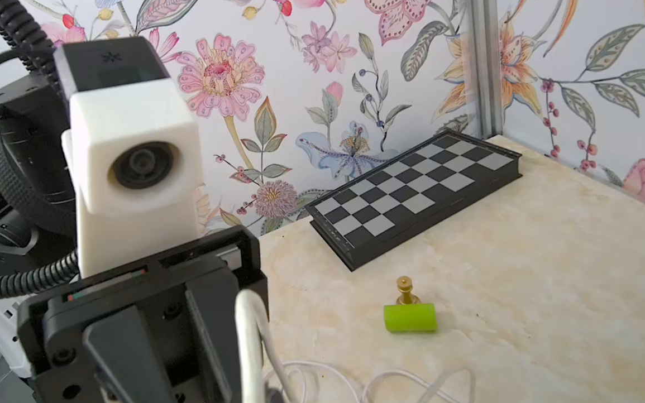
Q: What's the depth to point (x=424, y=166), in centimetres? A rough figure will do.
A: 71
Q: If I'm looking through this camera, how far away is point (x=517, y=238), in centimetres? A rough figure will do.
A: 57
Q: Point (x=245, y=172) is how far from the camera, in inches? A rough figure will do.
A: 29
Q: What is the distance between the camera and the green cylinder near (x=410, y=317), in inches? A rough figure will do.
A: 19
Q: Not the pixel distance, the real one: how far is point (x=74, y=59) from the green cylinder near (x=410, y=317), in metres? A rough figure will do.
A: 0.45
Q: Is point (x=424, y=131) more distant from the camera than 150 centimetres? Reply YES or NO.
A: NO
